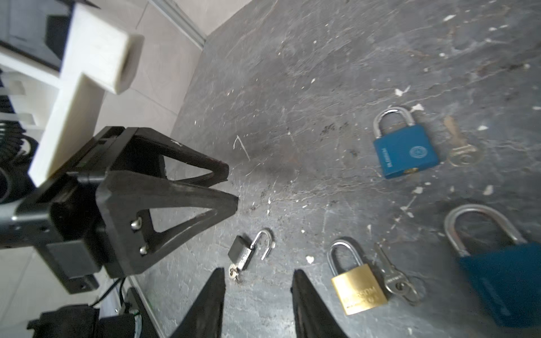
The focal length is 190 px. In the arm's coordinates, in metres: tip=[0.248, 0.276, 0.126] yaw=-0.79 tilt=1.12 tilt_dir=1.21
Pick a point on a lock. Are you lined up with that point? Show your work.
Lock: pixel (359, 292)
Where the gripper would land if lowered vertically: (337, 276)
Offset right in the picture ~ 0.016 m
Offset up in the picture ~ -0.011 m
Picture right, in the arm's axes = (cos(yaw), sin(yaw)) = (cos(-0.79), sin(-0.79)) = (0.704, -0.710)
Picture up, in the arm's axes = (-sin(yaw), cos(yaw)) = (0.710, 0.704)
Move = offset right * picture right + offset up * picture up = 0.016 * (0.704, -0.710) + (-0.011) * (0.710, 0.704) = (0.003, -0.019) m
Target = tip + move = (0.248, 0.276) + (0.003, -0.019) = (0.251, 0.257) m
Length of the move = sqrt(0.003**2 + (-0.019)**2) = 0.019 m
Lined up (within 0.02 m)? 0.019 < 0.02, so yes
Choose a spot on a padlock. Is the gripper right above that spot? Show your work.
Padlock: pixel (406, 154)
Where the gripper would land if lowered vertically: (337, 276)
Offset right in the picture ~ 0.078 m
Offset up in the picture ~ 0.083 m
Picture right, in the arm's axes = (cos(yaw), sin(yaw)) = (cos(-0.79), sin(-0.79)) = (0.704, -0.710)
Picture up, in the arm's axes = (-sin(yaw), cos(yaw)) = (0.710, 0.704)
Move = offset right * picture right + offset up * picture up = 0.078 * (0.704, -0.710) + 0.083 * (0.710, 0.704) = (0.114, 0.003) m
Target = tip + move = (0.248, 0.276) + (0.114, 0.003) = (0.362, 0.279) m
Length of the move = sqrt(0.114**2 + 0.003**2) = 0.114 m
Lined up (within 0.02 m)? 0.114 >= 0.02, so no
